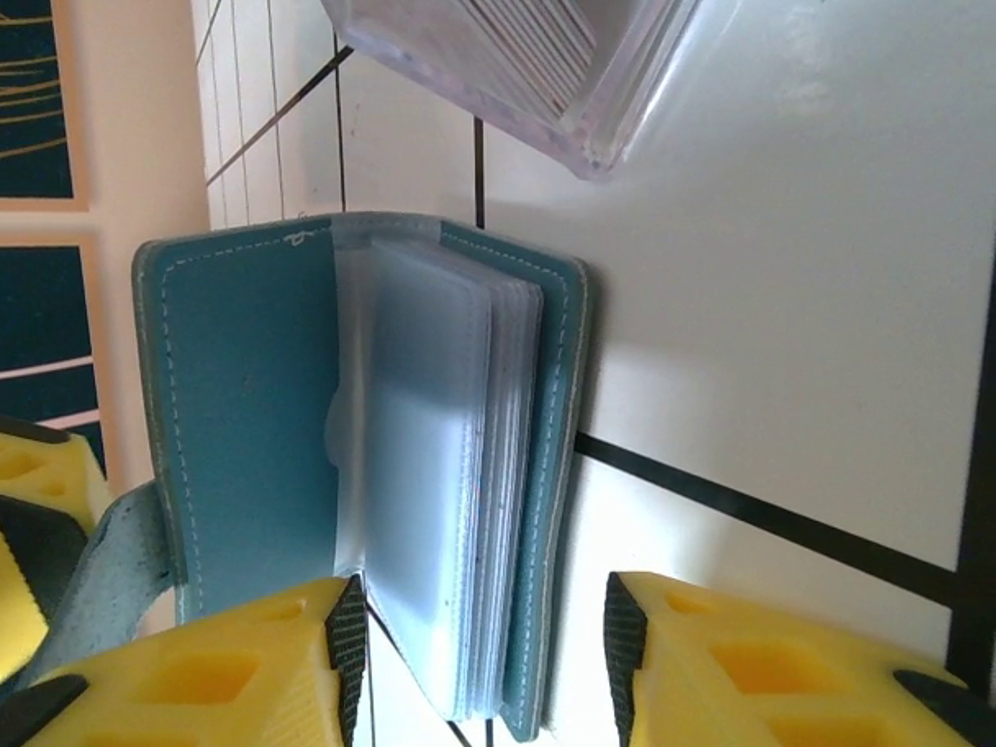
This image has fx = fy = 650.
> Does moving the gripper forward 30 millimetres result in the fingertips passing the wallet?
no
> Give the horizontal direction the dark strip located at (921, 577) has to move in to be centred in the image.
left
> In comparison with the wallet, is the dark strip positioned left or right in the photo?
right
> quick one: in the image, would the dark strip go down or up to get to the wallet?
up
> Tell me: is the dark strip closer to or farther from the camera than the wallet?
closer
